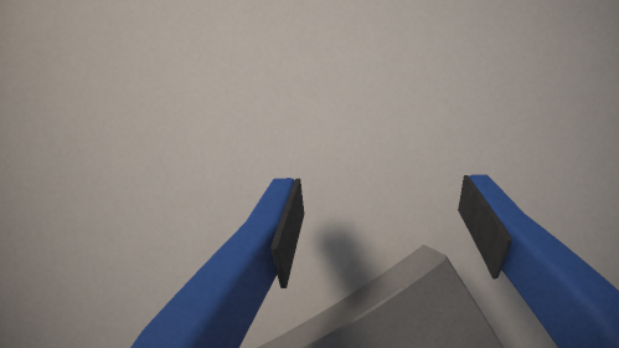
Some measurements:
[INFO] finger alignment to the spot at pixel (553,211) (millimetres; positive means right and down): (+94, +21)
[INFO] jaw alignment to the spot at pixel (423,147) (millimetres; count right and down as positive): (+21, -7)
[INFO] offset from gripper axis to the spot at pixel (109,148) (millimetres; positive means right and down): (-145, -10)
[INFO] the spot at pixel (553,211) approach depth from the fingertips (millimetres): 15
